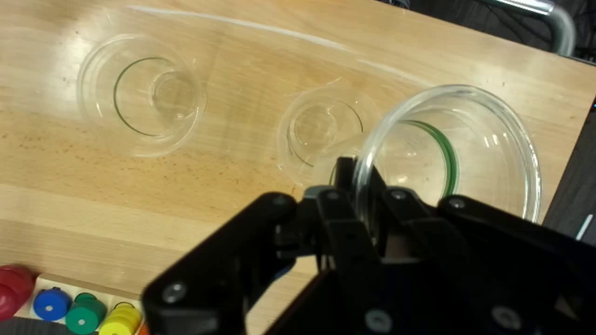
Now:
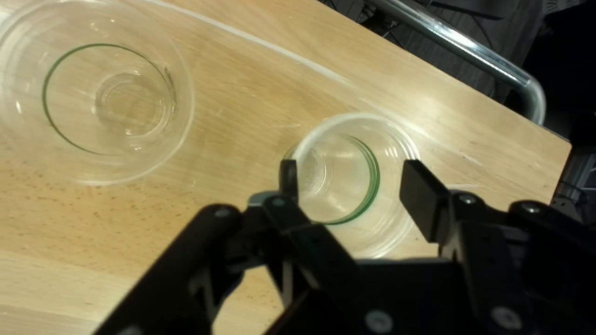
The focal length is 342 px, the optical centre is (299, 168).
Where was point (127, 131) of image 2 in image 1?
[178, 115]
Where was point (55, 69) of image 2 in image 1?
[122, 77]
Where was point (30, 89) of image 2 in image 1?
[105, 93]
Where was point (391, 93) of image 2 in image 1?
[389, 50]
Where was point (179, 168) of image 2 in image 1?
[217, 138]
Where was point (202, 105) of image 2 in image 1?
[226, 87]
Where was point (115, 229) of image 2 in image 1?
[179, 186]
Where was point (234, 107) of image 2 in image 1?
[251, 85]
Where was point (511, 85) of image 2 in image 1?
[531, 16]
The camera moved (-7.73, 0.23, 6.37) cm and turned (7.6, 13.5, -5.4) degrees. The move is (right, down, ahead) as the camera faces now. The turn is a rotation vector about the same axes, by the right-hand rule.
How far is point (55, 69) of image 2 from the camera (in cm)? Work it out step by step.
Match in image 1: (122, 77)
Lens distortion: small
With the camera's turn undone = (122, 77) rotated by (-7.6, -13.5, 5.4) degrees = (21, 91)
Shift in x = 21 − 55 = -34 px
Pixels from centre = 21 − 299 = -278 px
Depth = (focal length × move right − pixels from centre × move ahead) / shift = (342 × (-7.73) − (-278) × 6.37) / (-34) = (-2643.66 − (-1770.86)) / (-34) = -872.8 / (-34) = 25.7 cm
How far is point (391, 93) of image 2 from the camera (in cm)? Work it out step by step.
Match in image 1: (389, 50)
Lens distortion: small
With the camera's turn undone = (389, 50) rotated by (-7.6, -13.5, 5.4) degrees = (313, 107)
Shift in x = 313 − 391 = -78 px
Pixels from centre = 313 − 299 = 14 px
Depth = (focal length × move right − pixels from centre × move ahead) / shift = (342 × (-7.73) − 14 × 6.37) / (-78) = (-2643.66 − 89.18) / (-78) = -2732.84 / (-78) = 35.0 cm
